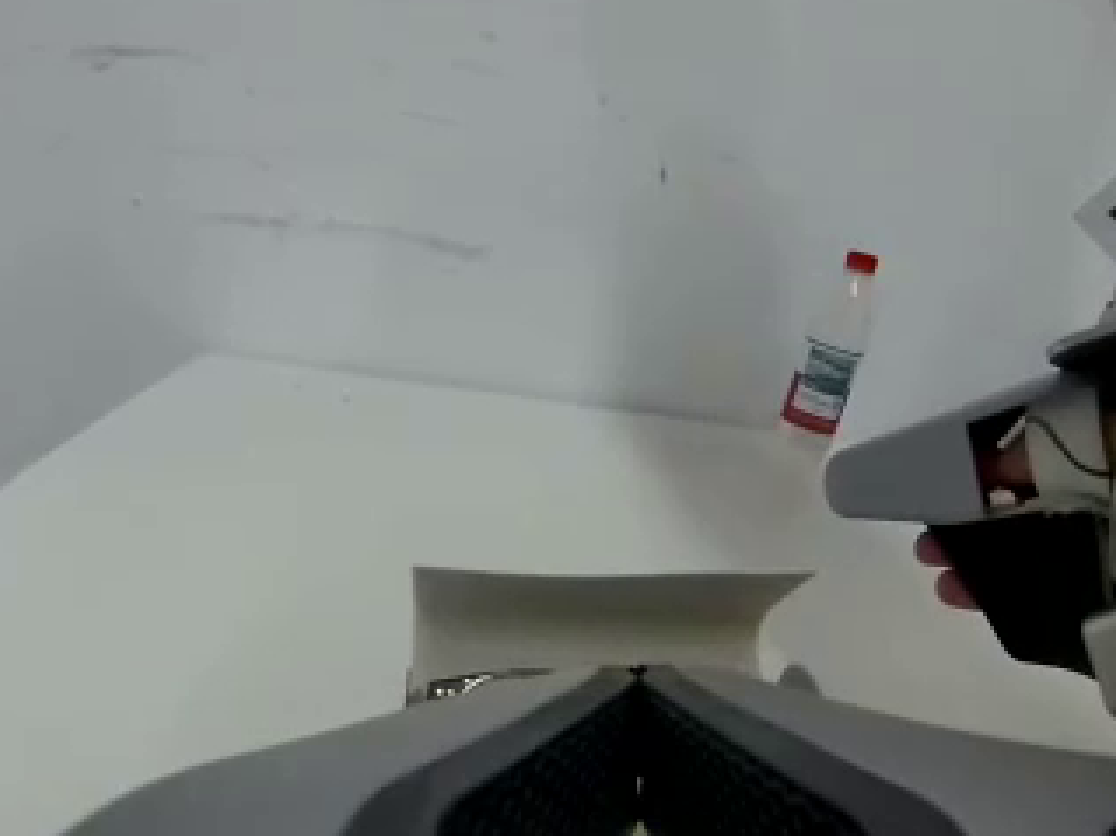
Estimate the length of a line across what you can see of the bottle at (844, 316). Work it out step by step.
Physical span: about 19.8 cm
Opposite edges: (806, 431), (866, 252)
Span in pixels = sqrt((866 - 806)^2 + (431 - 252)^2) = 189 px
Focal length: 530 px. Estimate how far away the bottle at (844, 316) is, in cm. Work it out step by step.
Depth = focal length * physical span / span in pixels = 530 * 19.8 / 189 = 55.5 cm
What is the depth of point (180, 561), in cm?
21.0
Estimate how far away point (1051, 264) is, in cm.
71.5
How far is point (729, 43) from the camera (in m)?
0.502
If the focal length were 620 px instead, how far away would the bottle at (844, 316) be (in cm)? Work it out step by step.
Depth = focal length * physical span / span in pixels = 620 * 19.8 / 189 = 65.0 cm
